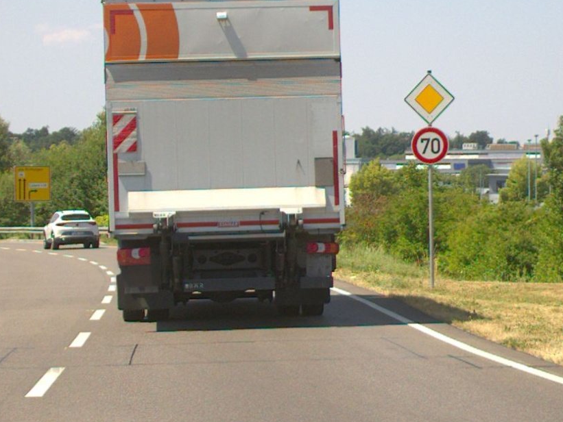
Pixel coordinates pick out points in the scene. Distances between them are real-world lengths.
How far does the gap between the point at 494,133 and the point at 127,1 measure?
13.3m

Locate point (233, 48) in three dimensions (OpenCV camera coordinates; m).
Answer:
(-0.50, -1.69, 24.57)

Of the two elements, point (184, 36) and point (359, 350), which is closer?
point (359, 350)

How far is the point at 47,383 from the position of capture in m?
17.4

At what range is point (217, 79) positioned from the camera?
80.7 ft

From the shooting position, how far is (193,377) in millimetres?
18070

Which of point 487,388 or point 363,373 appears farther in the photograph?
point 363,373

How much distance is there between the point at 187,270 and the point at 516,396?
32.4 ft

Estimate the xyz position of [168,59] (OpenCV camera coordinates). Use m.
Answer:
(-1.18, -1.57, 24.54)

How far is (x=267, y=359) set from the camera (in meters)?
19.7

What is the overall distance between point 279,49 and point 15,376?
24.0 ft

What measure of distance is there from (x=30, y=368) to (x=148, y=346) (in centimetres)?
372

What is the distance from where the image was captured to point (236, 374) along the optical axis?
18097 millimetres

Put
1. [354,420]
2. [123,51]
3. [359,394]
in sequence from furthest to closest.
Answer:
[123,51] → [359,394] → [354,420]

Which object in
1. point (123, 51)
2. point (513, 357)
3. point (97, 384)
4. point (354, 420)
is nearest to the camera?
point (354, 420)

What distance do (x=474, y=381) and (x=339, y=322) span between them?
8.58 meters

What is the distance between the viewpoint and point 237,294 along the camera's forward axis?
2744 centimetres

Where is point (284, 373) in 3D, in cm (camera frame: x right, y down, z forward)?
(2, 124, 1797)

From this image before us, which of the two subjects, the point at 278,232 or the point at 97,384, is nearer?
the point at 97,384

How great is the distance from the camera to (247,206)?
964 inches

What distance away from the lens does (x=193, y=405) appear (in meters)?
15.5

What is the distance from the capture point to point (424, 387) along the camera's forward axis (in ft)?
54.9

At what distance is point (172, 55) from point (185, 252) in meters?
2.05
